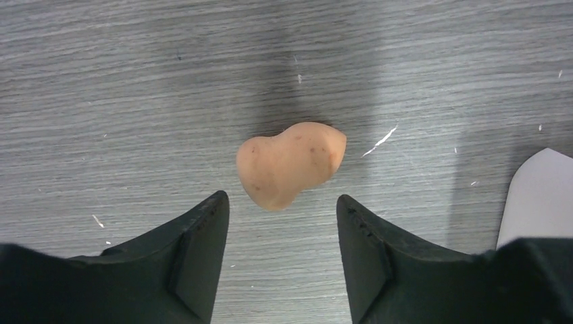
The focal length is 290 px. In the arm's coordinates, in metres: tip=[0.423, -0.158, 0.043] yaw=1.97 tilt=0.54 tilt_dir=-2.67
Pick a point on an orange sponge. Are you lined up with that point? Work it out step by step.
Orange sponge: pixel (290, 164)
Going straight down, the gripper lands at: (281, 198)
Error right in the image ≈ 0.005 m
Error up in the image ≈ 0.022 m
Image right, in the arm's axes = (cos(yaw), sin(yaw)) = (cos(1.97), sin(1.97)) = (-0.389, 0.921)
Image up, in the arm's axes = (-sin(yaw), cos(yaw)) = (-0.921, -0.389)
Move = error right × image right + error up × image up = 0.005 × (-0.389, 0.921) + 0.022 × (-0.921, -0.389) = (-0.022, -0.004) m
Target = tip + move = (0.423, -0.158) + (-0.022, -0.004) = (0.401, -0.162) m
Length of the move = √((-0.022)² + (-0.004)²) = 0.022 m
Lined up (within 0.02 m)? 0.022 ≥ 0.02, so no
